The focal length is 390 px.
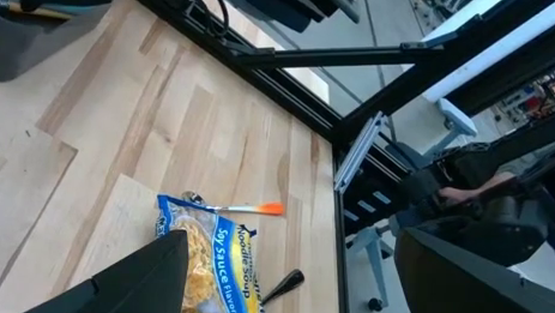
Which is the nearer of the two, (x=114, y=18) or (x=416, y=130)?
(x=114, y=18)

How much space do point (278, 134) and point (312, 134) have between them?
9.4 cm

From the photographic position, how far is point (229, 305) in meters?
0.328

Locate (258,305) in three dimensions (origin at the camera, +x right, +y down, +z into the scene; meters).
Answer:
(-0.018, 0.137, 0.351)

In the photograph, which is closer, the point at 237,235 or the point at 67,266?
the point at 67,266

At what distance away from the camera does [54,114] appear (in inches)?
14.34

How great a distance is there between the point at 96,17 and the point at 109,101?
95mm

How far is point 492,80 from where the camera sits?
3.989m

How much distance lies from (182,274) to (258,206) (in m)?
0.395

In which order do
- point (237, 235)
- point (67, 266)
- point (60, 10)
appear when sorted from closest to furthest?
point (67, 266), point (237, 235), point (60, 10)

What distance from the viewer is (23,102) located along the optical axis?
1.144 feet

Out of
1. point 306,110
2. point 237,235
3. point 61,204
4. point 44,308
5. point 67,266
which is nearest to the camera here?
point 44,308

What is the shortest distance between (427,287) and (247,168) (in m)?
0.436

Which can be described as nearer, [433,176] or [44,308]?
[44,308]

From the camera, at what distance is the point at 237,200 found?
47.5 cm

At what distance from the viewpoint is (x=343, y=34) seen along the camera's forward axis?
345.2 centimetres

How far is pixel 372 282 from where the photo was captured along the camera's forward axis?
2022mm

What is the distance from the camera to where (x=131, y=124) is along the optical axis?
42.3 centimetres

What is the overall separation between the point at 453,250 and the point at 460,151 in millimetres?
736

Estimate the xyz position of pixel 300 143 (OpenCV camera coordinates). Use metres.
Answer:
(0.036, -0.021, 0.644)

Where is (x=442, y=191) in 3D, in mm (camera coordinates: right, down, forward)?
(321, 68, 770)

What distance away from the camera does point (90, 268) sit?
311 mm

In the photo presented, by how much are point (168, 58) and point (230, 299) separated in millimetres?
342
